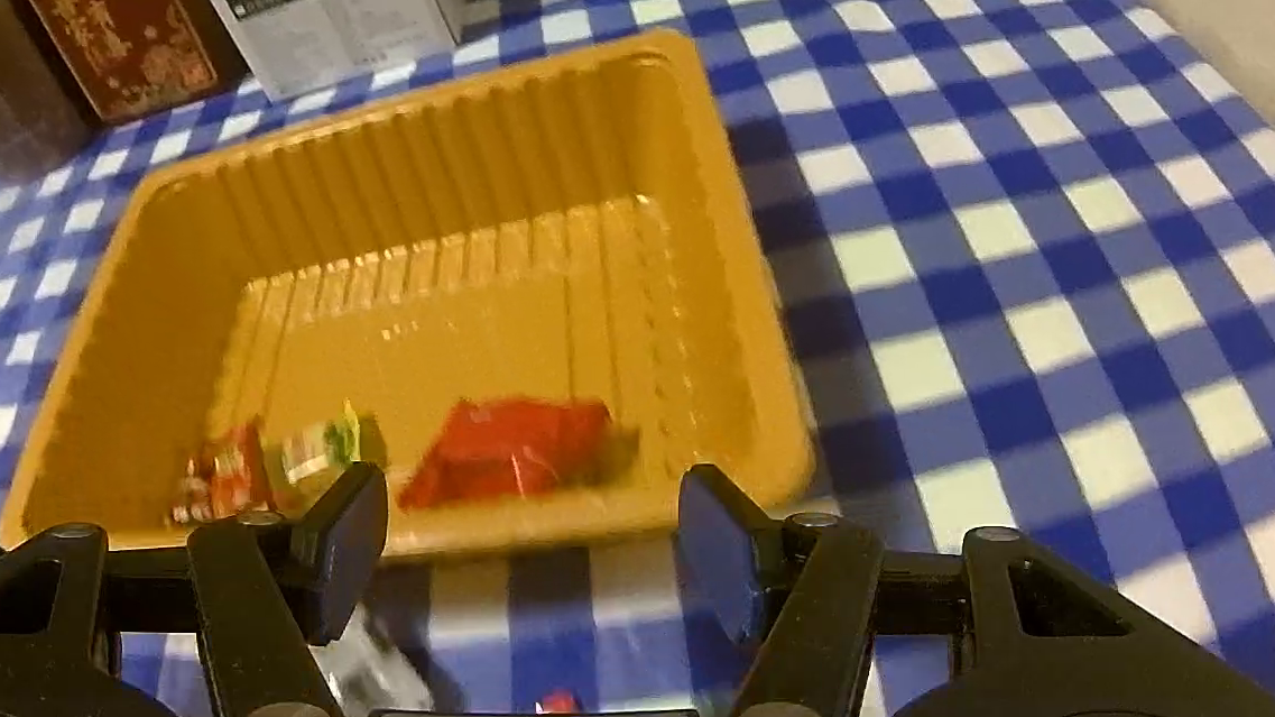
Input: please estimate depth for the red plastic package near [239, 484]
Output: The camera is 291 millimetres from the red plastic package near [239, 484].
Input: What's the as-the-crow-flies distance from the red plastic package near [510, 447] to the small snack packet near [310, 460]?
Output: Just about 90 millimetres.
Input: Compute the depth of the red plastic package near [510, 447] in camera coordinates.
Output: 260 millimetres or so.
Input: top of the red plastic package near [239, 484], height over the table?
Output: Its top is 23 millimetres up.
